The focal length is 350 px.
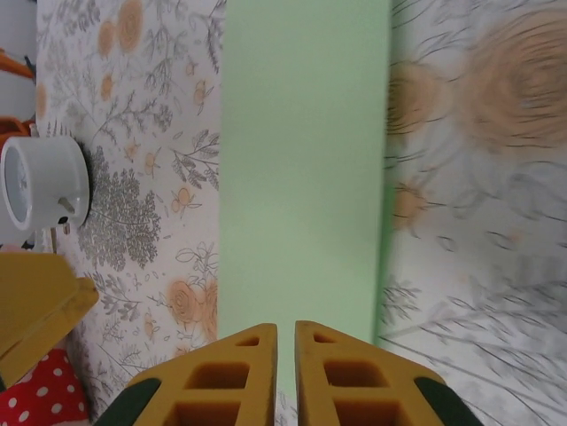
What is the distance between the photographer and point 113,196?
0.926ft

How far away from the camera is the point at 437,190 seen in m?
0.119

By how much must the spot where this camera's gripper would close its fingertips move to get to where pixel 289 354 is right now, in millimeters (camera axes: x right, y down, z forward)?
(2, 33, 72)

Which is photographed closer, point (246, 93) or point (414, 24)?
point (414, 24)

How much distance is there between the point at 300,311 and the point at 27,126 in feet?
1.621

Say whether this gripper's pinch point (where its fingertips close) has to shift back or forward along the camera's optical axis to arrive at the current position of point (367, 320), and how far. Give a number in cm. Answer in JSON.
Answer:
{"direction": "forward", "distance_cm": 4.4}

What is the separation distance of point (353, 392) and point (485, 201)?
0.079 metres

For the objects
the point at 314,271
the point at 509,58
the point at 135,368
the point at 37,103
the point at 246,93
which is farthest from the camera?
the point at 37,103

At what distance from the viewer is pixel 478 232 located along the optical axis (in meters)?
0.111

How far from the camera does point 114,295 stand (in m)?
0.289

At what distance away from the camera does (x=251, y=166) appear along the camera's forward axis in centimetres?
17.7

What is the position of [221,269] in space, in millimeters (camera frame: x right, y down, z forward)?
(-35, 32, 196)

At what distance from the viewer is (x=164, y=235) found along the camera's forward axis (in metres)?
0.234

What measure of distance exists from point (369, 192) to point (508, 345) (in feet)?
0.220

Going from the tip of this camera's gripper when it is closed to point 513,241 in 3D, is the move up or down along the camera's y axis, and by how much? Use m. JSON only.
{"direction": "up", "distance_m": 0.025}

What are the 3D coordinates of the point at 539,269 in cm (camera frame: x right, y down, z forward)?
(7.5, 1.7, 10.1)

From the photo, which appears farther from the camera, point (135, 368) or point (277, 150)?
point (135, 368)

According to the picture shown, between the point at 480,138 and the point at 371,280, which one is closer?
the point at 480,138

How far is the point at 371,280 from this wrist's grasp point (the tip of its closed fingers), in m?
0.055

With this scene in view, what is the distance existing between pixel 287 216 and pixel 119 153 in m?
0.178

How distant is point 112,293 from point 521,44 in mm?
308

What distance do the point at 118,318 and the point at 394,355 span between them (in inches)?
10.75

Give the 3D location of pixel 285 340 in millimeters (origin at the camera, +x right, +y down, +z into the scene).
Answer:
(1, 61, 166)

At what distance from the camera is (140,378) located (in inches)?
2.54

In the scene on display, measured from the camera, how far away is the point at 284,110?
0.529 feet

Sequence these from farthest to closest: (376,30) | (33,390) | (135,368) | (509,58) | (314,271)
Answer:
(33,390) → (135,368) → (314,271) → (376,30) → (509,58)

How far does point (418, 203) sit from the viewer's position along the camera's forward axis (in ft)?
0.404
